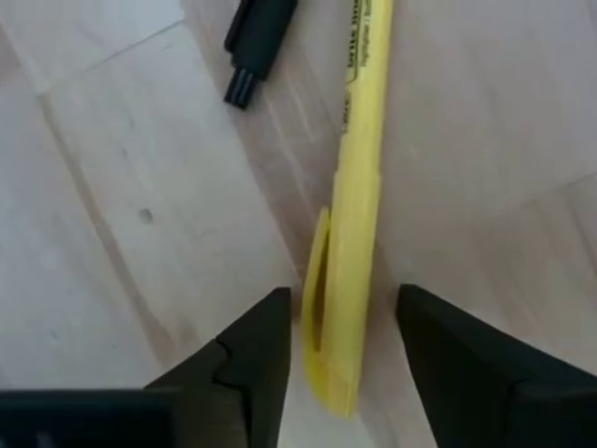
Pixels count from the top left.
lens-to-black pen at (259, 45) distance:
8.4cm
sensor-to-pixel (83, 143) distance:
9.3cm
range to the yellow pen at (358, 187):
8.3cm
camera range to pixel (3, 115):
9.4cm
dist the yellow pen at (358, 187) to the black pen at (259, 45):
3.6cm
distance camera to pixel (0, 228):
9.7cm
